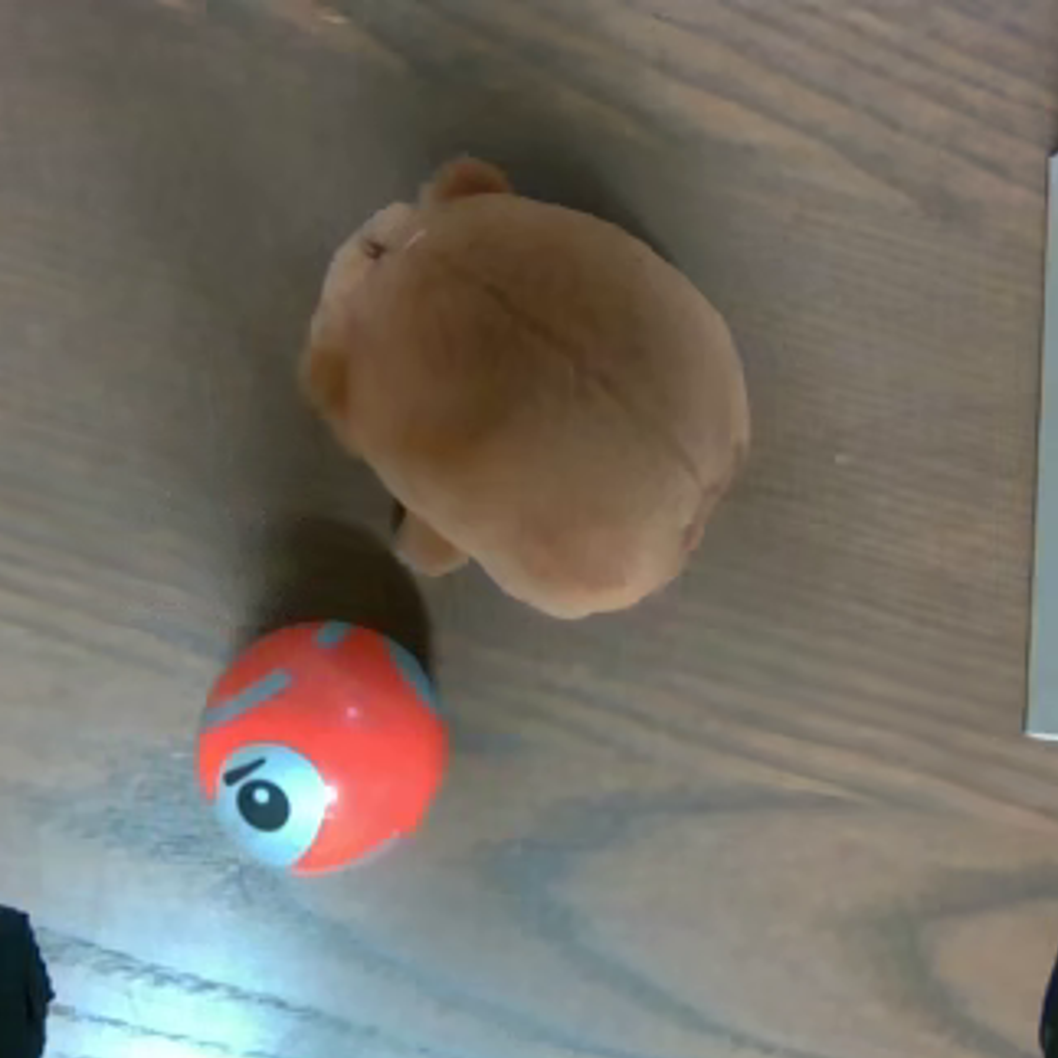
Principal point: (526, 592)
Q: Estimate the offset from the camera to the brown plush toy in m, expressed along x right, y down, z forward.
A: (-0.001, -0.045, 0.223)
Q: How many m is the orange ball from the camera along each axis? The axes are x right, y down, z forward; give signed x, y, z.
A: (-0.045, 0.034, 0.227)
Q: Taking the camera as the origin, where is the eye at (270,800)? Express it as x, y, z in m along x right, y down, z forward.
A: (-0.055, 0.045, 0.228)
